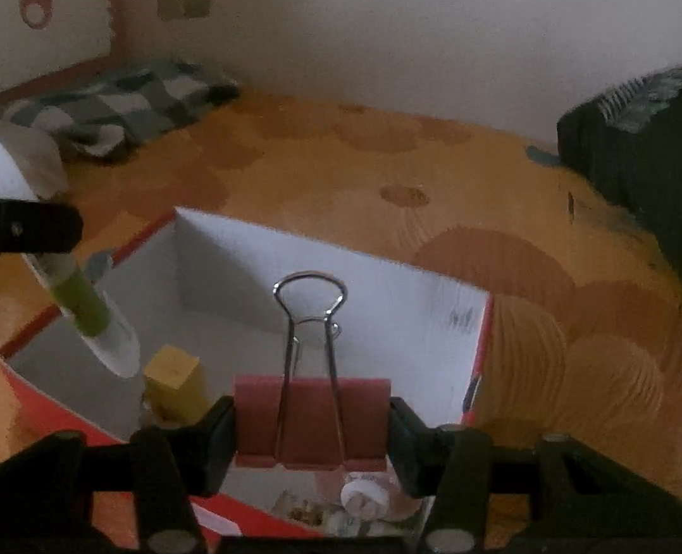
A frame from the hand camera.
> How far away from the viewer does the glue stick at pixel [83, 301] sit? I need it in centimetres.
18.1
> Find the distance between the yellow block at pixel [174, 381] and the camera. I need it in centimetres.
28.5
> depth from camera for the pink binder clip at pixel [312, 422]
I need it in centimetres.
12.7
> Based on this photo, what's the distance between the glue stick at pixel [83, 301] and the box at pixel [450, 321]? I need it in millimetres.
264
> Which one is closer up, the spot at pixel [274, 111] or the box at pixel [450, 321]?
box at pixel [450, 321]
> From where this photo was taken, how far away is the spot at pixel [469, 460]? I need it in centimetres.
8.2
